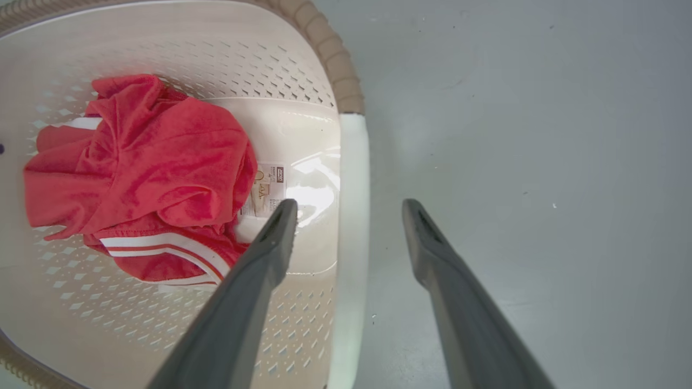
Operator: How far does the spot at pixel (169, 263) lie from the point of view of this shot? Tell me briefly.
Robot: Maybe 9.8 inches.
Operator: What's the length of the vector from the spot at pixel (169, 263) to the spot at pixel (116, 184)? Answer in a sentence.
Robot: That's roughly 3.4 inches.
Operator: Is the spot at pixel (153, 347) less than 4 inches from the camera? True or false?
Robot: false
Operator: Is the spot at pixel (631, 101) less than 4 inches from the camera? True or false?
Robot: false
